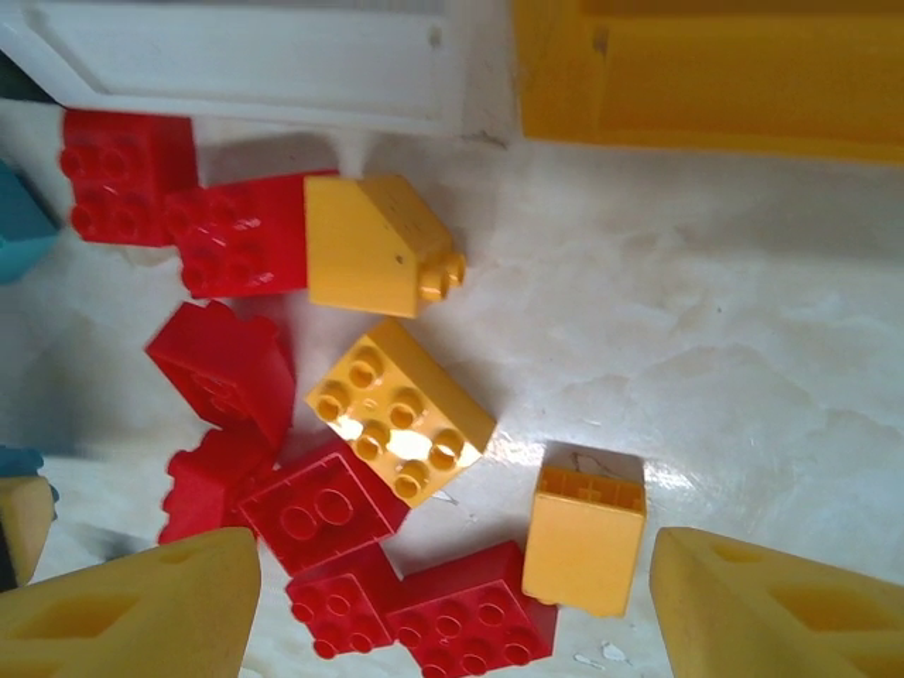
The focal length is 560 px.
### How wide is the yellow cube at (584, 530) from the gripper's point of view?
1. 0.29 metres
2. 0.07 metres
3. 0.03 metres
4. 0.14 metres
3. 0.03 metres

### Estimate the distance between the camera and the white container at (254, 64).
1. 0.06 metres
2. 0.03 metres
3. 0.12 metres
3. 0.12 metres

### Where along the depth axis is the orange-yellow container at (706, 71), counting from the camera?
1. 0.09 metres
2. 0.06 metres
1. 0.09 metres

